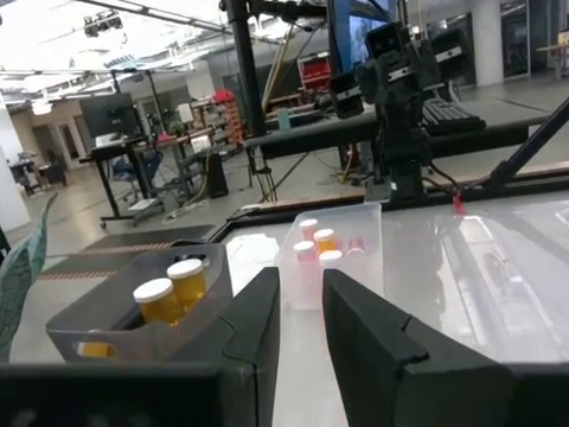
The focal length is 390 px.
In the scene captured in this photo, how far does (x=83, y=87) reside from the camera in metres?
4.328

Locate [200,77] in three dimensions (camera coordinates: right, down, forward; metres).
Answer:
(-0.946, -1.530, 4.296)

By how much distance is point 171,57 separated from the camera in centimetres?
431.8

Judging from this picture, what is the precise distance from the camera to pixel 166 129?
4.019m

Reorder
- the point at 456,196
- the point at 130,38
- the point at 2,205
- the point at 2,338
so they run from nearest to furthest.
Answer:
the point at 2,338
the point at 456,196
the point at 2,205
the point at 130,38

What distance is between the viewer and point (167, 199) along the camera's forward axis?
3.785 meters

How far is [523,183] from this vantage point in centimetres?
50.1

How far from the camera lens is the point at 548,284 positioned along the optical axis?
1.091ft

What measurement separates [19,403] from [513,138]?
751 mm

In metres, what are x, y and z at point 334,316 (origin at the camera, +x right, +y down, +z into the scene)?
(0.012, 0.024, 0.089)

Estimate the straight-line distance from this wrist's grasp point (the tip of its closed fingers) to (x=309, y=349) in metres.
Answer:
0.242

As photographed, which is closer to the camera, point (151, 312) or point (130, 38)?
point (151, 312)

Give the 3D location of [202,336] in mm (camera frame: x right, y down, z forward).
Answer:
(-14, 22, 66)

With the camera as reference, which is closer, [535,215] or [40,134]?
[535,215]

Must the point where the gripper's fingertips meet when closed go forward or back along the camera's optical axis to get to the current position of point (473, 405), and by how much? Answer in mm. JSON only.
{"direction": "back", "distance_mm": 69}

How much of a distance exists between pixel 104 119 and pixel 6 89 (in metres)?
1.549

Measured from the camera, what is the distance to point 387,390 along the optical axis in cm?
6.2

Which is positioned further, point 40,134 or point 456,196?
point 40,134

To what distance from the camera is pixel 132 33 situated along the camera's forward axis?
4.183 metres

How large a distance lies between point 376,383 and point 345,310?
0.71 inches

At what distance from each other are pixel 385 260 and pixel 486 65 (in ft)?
13.492

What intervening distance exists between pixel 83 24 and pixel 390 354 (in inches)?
198.18

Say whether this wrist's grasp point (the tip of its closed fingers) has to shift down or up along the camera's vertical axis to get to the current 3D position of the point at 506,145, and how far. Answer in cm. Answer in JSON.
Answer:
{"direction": "up", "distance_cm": 13.4}

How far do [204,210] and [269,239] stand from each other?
268.8cm

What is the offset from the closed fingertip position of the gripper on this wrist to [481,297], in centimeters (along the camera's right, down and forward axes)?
(16.6, 5.3, 22.9)

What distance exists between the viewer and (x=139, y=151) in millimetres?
3507

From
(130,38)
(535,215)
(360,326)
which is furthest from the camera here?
(130,38)
